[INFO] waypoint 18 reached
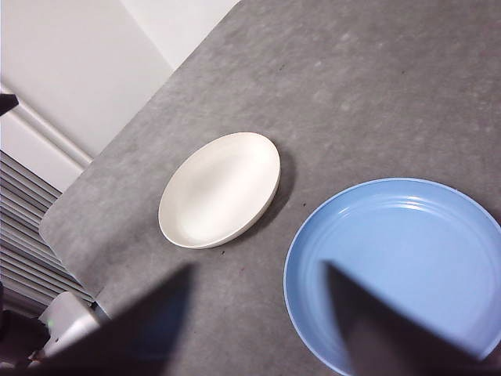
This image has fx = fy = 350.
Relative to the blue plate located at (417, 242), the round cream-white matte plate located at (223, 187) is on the left in the image.
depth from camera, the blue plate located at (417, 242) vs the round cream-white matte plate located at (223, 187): closer
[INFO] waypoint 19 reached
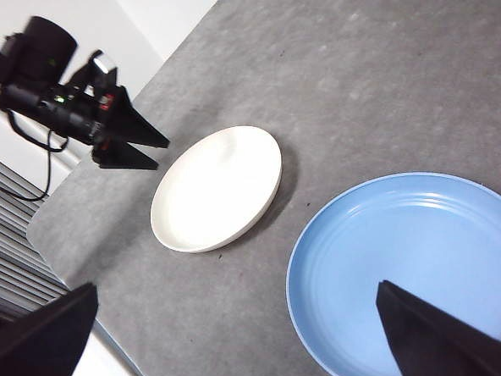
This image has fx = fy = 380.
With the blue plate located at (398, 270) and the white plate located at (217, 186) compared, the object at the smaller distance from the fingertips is the blue plate.
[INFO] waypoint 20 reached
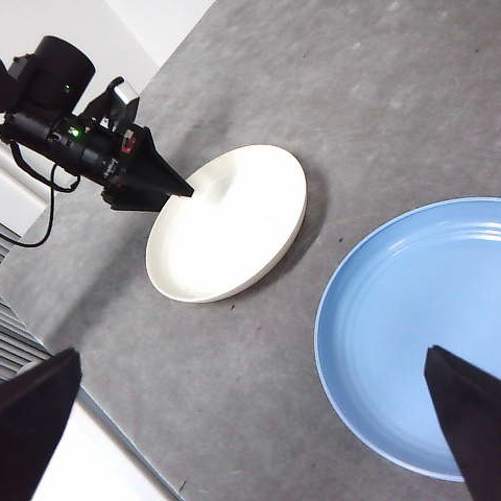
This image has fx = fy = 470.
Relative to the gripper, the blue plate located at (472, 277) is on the right.
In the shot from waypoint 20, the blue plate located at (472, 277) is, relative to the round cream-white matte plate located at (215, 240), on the right.
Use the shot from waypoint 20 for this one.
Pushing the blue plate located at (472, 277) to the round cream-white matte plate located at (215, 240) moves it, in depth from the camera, farther
